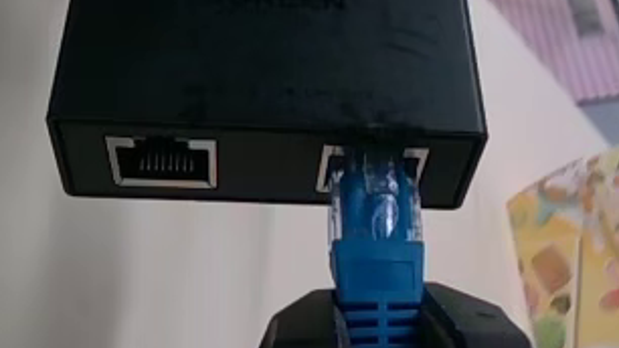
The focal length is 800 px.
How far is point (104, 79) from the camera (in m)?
0.11
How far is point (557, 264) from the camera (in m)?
0.46
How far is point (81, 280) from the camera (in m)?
0.22
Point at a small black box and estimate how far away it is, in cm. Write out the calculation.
Location: (255, 33)
Opposite edges: (63, 40), (472, 54)
Span in pixels = sqrt((472 - 63)^2 + (54 - 40)^2) = 409 px
Real span ≈ 6.1 cm
Depth = focal length * real span / span in pixels = 800 * 6.1 / 409 = 11.9 cm
